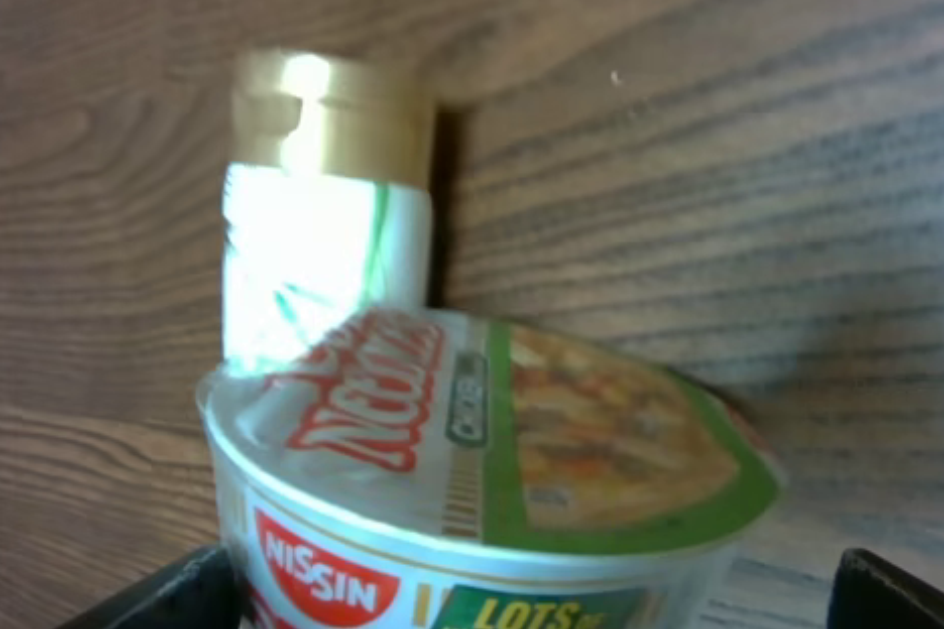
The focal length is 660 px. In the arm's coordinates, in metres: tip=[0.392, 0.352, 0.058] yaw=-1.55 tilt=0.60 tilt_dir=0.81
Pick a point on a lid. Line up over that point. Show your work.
Lid: pixel (333, 115)
Spot straight below the gripper: (531, 584)
Gap right in the picture ≈ -0.065 m
Gap up in the picture ≈ 0.085 m
Picture right, in the arm's axes = (cos(yaw), sin(yaw)) = (cos(-1.55), sin(-1.55)) = (0.021, -1.000)
Picture up, in the arm's axes = (-sin(yaw), cos(yaw)) = (1.000, 0.021)
Move = gap right × picture right + gap up × picture up = -0.065 × (0.021, -1.000) + 0.085 × (1.000, 0.021) = (0.084, 0.067) m
Goal = tip + move = (0.392, 0.352) + (0.084, 0.067) = (0.476, 0.419) m
Length of the move = √(0.084² + 0.067²) = 0.107 m
Already lined up (within 0.02 m)? 0.107 ≥ 0.02, so no
